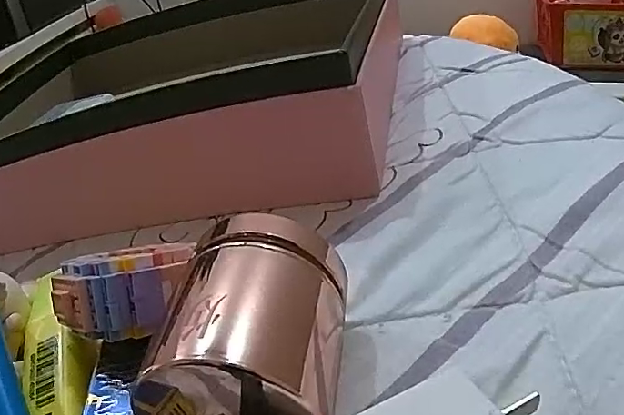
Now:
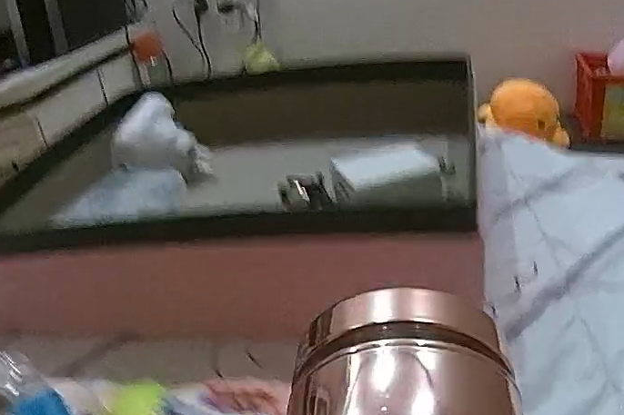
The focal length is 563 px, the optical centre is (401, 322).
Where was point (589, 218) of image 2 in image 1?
[502, 92]
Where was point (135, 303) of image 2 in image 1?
[61, 206]
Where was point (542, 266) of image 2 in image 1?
[448, 132]
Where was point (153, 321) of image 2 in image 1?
[78, 222]
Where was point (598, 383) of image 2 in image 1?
[491, 220]
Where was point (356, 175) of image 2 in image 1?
hidden
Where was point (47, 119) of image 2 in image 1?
hidden
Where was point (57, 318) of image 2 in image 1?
out of view
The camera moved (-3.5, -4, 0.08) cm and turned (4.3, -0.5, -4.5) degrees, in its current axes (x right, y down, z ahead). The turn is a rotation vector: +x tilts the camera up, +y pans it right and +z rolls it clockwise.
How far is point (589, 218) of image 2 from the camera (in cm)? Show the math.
In image 1: (502, 92)
Lens distortion: too large to triangulate
Depth: about 27.9 cm
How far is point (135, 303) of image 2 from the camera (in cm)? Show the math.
In image 1: (61, 206)
Lens distortion: too large to triangulate
Depth: about 22.2 cm
